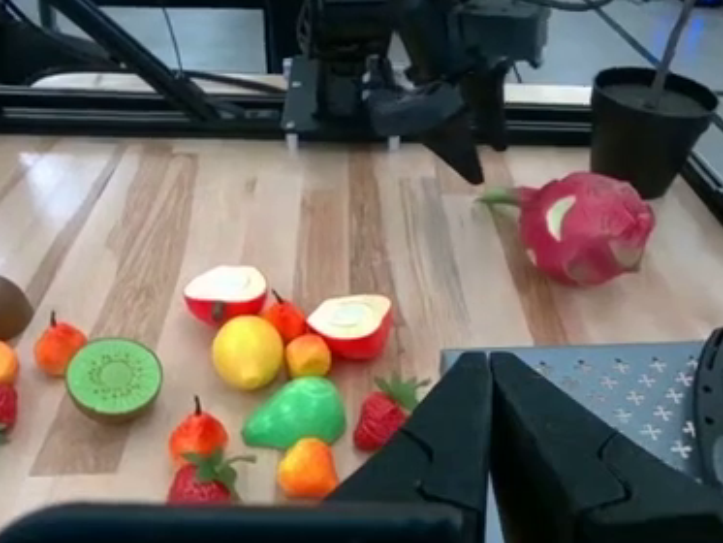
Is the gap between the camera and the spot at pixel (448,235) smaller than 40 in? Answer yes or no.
yes

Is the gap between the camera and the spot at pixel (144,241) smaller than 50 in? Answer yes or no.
yes

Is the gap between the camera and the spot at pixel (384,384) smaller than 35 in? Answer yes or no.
yes

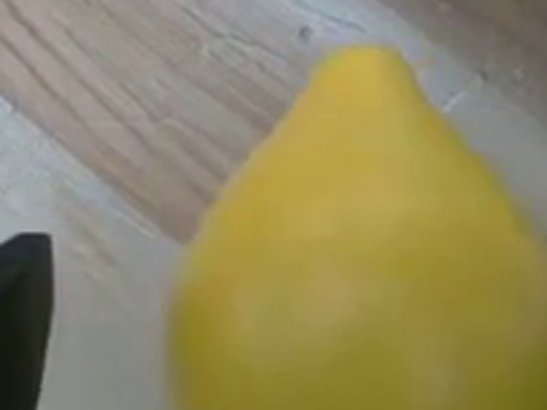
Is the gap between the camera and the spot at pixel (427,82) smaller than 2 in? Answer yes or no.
no

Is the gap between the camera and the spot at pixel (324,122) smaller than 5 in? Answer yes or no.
yes

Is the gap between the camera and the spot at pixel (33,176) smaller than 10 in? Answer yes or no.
yes

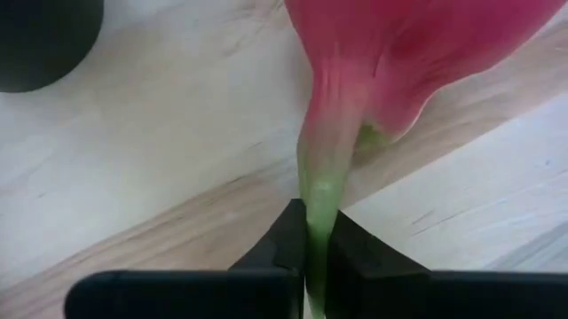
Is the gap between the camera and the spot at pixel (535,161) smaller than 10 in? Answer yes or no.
yes

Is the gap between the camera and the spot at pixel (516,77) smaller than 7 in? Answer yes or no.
yes

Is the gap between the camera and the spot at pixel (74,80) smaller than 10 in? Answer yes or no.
yes

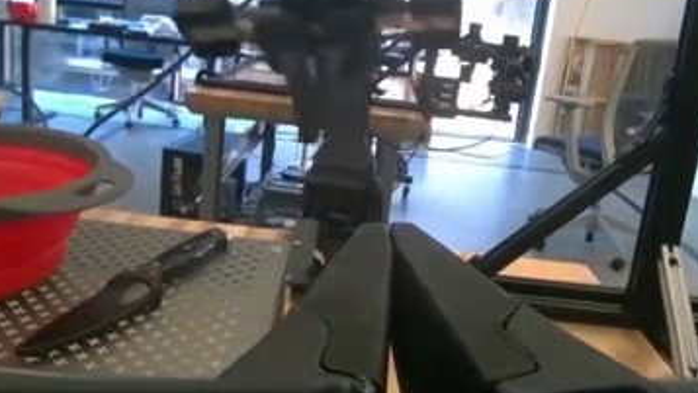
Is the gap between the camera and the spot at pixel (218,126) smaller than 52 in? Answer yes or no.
no

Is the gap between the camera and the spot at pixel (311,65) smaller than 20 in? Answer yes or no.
yes

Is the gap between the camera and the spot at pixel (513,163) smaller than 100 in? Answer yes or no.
no

